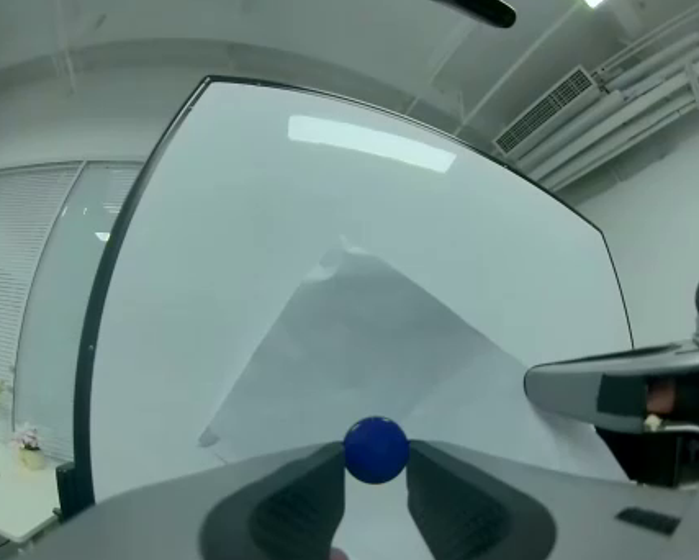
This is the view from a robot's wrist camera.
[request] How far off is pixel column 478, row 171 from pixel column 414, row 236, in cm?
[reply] 26.4cm
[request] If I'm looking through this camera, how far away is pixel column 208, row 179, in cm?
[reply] 26.9cm
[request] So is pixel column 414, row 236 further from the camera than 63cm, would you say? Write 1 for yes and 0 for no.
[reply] 0
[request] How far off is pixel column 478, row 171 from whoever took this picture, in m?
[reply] 0.443m
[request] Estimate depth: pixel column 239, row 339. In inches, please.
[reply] 8.3in
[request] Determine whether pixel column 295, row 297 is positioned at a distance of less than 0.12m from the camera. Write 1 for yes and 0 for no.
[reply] 0
